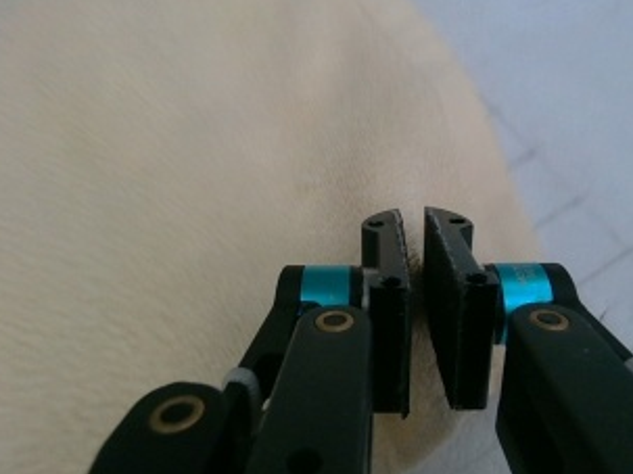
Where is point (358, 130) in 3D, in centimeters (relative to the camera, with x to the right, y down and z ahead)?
(1.4, -3.4, 14.5)

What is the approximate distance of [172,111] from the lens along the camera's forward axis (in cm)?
16.5

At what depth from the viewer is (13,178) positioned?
16.7cm

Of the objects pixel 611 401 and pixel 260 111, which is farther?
pixel 260 111

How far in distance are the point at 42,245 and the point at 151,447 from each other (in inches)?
4.77

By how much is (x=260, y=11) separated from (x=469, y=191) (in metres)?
0.11

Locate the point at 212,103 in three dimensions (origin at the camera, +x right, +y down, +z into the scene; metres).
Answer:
(-0.036, -0.047, 0.163)

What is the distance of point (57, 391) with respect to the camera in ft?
0.43

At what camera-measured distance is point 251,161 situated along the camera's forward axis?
0.488 ft

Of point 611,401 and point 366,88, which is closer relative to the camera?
point 611,401

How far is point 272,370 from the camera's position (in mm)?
76

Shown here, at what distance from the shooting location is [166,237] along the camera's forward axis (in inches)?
5.65

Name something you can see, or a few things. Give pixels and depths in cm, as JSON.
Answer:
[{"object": "towel", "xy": [132, 170], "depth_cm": 15.8}]

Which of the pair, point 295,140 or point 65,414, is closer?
point 65,414

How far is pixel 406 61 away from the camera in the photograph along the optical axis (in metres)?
0.15

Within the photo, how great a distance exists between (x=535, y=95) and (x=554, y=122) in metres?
0.01

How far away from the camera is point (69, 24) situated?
199 mm

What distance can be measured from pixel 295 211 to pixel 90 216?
67 mm
